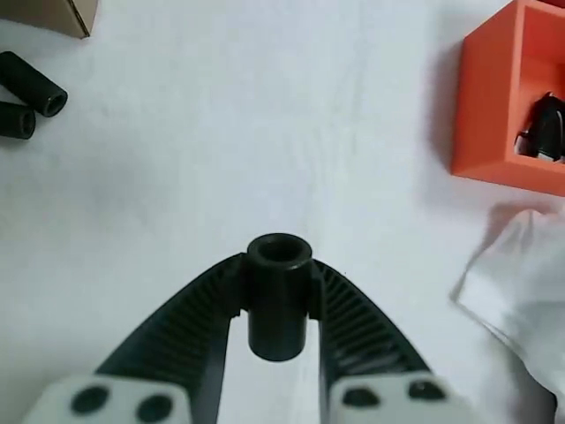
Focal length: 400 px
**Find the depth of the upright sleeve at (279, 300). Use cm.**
~12.1 cm

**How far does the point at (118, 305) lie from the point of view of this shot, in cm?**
~21.9 cm

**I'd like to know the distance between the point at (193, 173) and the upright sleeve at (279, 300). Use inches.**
~5.3 in

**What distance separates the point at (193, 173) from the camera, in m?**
~0.233 m

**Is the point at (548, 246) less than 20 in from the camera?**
Yes

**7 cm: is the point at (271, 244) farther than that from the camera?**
Yes

